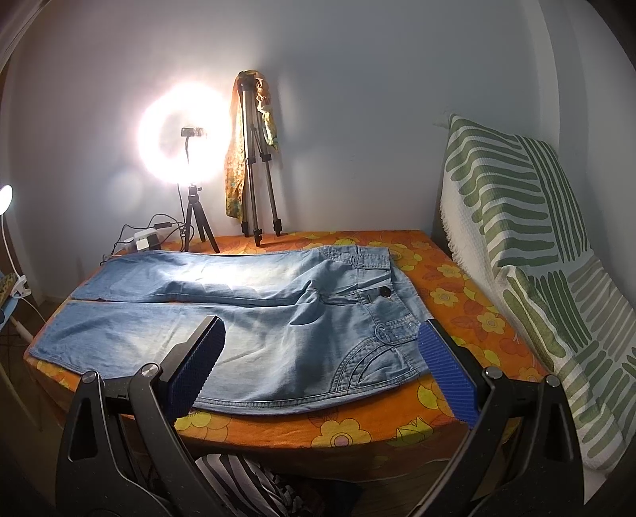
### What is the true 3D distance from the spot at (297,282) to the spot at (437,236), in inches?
23.0 in

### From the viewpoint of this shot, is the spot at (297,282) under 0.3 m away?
no

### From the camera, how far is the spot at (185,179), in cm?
64.0 cm

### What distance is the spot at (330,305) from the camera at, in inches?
17.0 in

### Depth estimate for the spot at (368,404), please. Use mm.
272 mm

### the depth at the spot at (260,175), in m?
0.712 m

